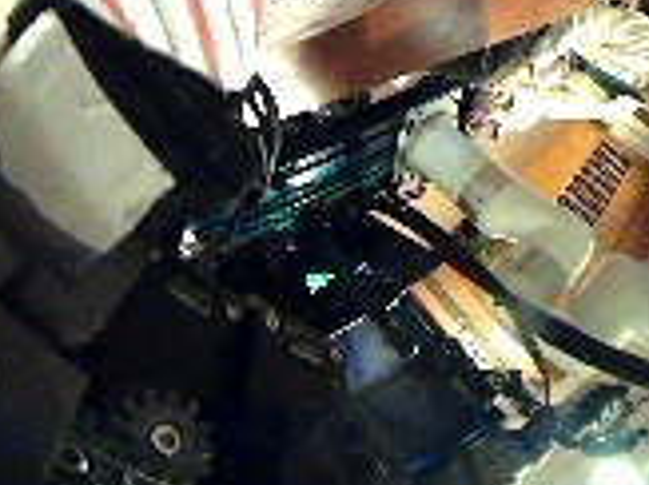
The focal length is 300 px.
What's the distance to the spot at <567, 268> from the camera position? Answer in a sentence.
Answer:
I'd estimate 0.340 metres.
If I'm looking through this camera, how far away is the spot at <260, 220>? Tell me briefly.
Answer:
Roughly 0.441 metres from the viewpoint.
Depth check: is the spot at <404, 29> in front of the spot at <559, 17> from the camera's point of view? Answer yes or no.
Answer:
yes
Distance from camera: which is greater, the spot at <599, 141> or the spot at <316, 188>? Tell me briefly.
Answer:
Looks like the spot at <599, 141>.
Compute the depth of the spot at <459, 192> in camera coordinates. Tell me briefly.
Answer:
About 0.426 metres.
